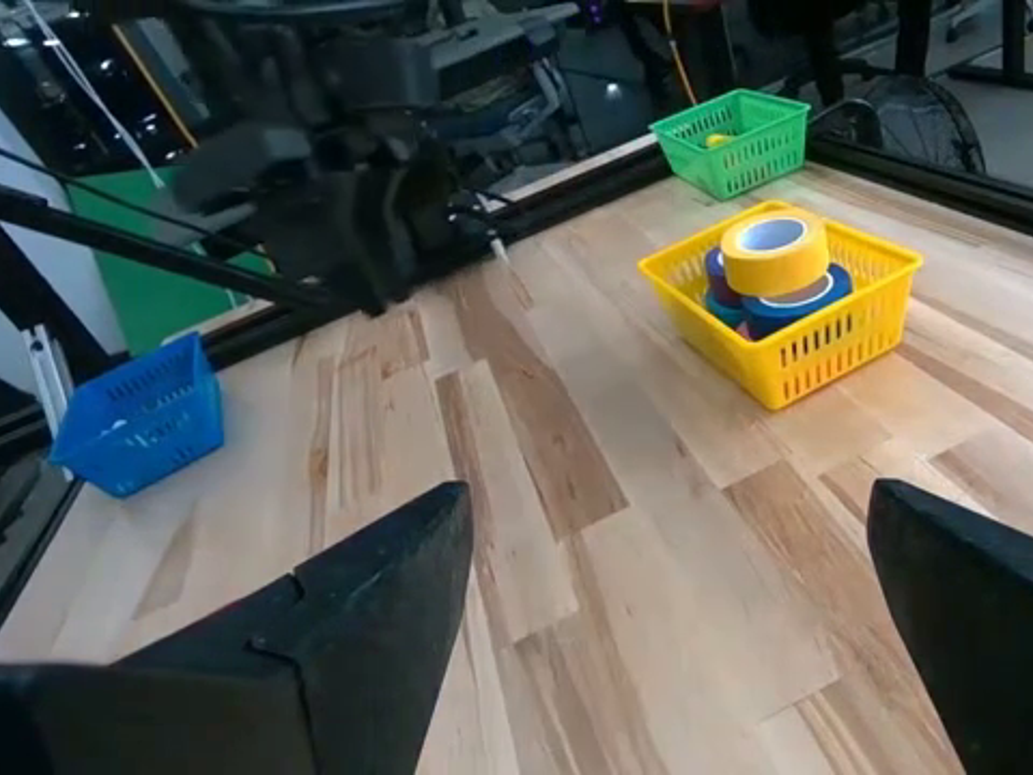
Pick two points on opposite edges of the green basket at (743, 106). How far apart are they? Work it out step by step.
True span: about 14.6 cm
Edges: (672, 168), (805, 113)
Apparent span = sqrt((805 - 672)^2 + (168 - 113)^2) = 144 px
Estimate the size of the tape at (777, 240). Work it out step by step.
True span: about 5.7 cm
Edges: (723, 261), (825, 244)
Apparent span = sqrt((825 - 723)^2 + (261 - 244)^2) = 103 px
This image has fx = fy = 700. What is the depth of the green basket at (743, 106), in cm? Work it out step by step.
Distance = focal length * true span / apparent span = 700 * 14.6 / 144 = 71.0 cm
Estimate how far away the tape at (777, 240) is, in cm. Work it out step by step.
Distance = focal length * true span / apparent span = 700 * 5.7 / 103 = 38.7 cm
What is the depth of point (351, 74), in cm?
35.0
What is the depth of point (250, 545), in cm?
44.8
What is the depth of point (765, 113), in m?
0.707
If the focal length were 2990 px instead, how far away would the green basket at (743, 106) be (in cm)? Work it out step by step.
Distance = focal length * true span / apparent span = 2990 * 14.6 / 144 = 303.2 cm
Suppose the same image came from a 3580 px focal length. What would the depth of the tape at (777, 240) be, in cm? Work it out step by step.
Distance = focal length * true span / apparent span = 3580 * 5.7 / 103 = 198.1 cm
